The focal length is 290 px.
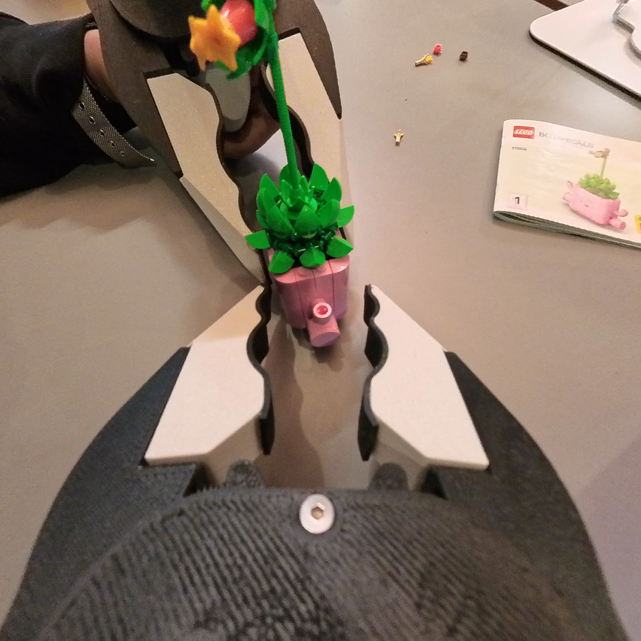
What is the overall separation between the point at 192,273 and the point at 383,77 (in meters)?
0.260

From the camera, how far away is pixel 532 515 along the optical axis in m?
0.055

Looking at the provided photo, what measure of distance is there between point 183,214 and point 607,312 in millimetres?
282

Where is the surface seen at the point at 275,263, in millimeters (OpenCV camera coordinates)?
(-19, -24, 123)

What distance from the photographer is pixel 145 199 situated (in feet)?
0.725

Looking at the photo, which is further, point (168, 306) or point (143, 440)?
point (168, 306)

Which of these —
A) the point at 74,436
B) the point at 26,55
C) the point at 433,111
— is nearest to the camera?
the point at 74,436

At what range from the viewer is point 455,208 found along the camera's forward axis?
0.206 meters

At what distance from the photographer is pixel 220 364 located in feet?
0.282

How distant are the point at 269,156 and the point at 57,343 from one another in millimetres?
199

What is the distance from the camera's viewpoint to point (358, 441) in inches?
5.87

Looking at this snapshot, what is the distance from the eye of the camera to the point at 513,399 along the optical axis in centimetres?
15.5

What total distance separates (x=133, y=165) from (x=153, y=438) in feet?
0.826

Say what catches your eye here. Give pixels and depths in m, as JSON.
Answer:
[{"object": "white board", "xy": [591, 40], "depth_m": 0.273}, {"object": "instruction booklet", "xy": [580, 187], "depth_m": 0.202}]

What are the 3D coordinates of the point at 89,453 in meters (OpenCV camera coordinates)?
(-0.050, 0.028, 0.063)

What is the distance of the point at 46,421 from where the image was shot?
0.159m

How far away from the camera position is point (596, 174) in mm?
207
